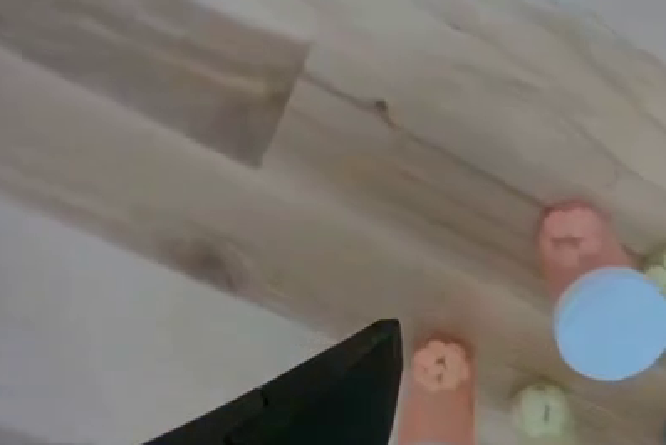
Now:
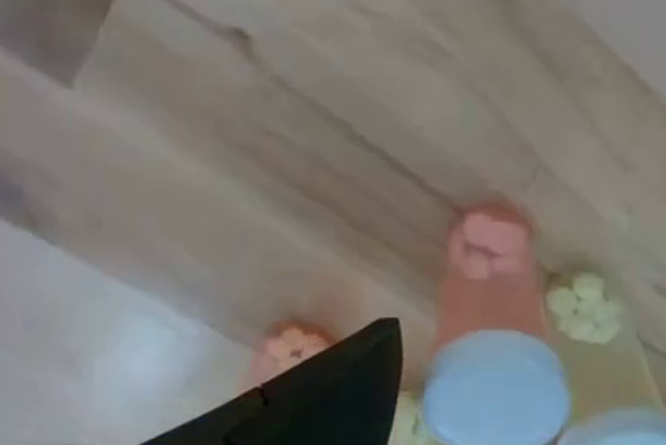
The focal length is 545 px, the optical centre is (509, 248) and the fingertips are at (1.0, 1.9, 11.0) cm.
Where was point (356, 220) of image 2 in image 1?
[476, 237]
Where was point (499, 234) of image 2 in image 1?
[578, 223]
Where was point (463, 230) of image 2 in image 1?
[547, 226]
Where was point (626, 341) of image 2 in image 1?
out of view
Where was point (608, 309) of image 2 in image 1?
out of view
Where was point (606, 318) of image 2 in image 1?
out of view
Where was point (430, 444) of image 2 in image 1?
[566, 430]
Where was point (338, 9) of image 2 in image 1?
[447, 70]
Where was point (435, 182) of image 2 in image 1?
[529, 191]
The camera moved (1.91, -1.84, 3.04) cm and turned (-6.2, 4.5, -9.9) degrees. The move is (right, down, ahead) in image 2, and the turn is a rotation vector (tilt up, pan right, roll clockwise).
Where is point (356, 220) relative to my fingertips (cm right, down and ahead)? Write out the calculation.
Same point in image 1: (476, 237)
Lens distortion: small
Without the rotation = (476, 237) rotated by (6.2, -4.5, 9.9) degrees = (440, 168)
Parallax in x = 440 - 356 = 84 px
Pixels from centre = 440 - 509 = -69 px
Depth = (focal length · move right - pixels from centre · move ahead) / parallax = (545 · 1.91 - (-69) · 3.04) / 84 = (1040.95 - (-209.76)) / 84 = 1250.71 / 84 = 14.9 cm
Right of the camera = (x - centre x) · depth / focal length = (356 - 509) · 14.9 / 545 = -4.2 cm
Down from the camera = (y - centre y) · depth / focal length = (220 - 248) · 14.9 / 545 = -0.8 cm
From the fingertips = (right, down, depth) - fingertips = (-4.2, -0.8, 14.9) - (1.0, 1.9, 11.0) = (-5.2, -2.7, 3.9) cm
Would closing now pinch that exact spot? no
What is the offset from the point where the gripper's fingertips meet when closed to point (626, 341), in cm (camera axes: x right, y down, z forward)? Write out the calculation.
Same point in image 1: out of view, so can't triangulate
Depth by eye ≈ 15.2 cm
Right of the camera = (x - centre x) · depth / focal length = (626 - 509) · 15.2 / 545 = 3.3 cm
Down from the camera = (y - centre y) · depth / focal length = (341 - 248) · 15.2 / 545 = 2.6 cm
From the fingertips = (right, down, depth) - fingertips = (3.3, 2.6, 15.2) - (1.0, 1.9, 11.0) = (2.3, 0.7, 4.2) cm
Would closing now pinch that exact spot? no
